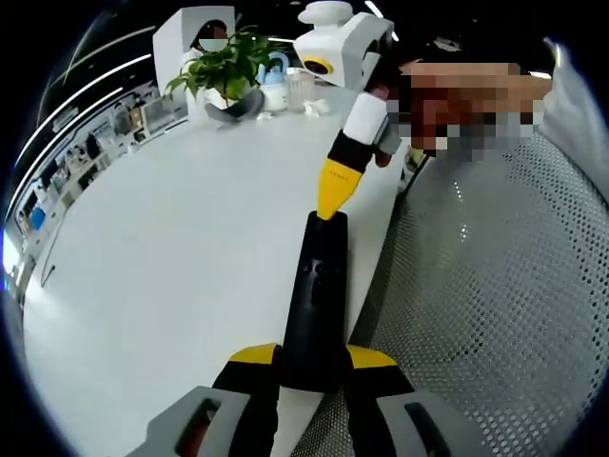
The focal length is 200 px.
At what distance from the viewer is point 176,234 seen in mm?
192

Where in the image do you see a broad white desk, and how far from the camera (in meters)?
(172, 248), 0.180 meters

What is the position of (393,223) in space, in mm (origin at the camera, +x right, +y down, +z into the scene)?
(89, -25, 216)

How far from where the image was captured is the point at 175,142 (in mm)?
434

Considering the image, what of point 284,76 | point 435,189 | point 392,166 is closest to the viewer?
point 435,189

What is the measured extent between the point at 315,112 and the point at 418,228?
1.444 feet

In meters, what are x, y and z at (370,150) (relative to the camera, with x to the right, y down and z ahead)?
(0.034, -0.058, 0.111)

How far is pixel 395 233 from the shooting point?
0.203m

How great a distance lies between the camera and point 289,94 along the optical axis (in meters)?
0.438

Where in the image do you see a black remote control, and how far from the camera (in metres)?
[320, 286], 0.131 metres

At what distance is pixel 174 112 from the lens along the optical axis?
1666 millimetres

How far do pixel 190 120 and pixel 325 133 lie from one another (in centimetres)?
69.7

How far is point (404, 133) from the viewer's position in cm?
10.5

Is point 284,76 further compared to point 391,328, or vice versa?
point 284,76

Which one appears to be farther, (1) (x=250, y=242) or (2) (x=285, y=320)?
(1) (x=250, y=242)

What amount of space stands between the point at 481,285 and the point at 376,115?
0.120 metres

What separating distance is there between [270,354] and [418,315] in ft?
0.344

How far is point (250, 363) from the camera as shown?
0.080 meters

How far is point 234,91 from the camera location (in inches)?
17.22

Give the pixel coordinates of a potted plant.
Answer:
(226, 69)
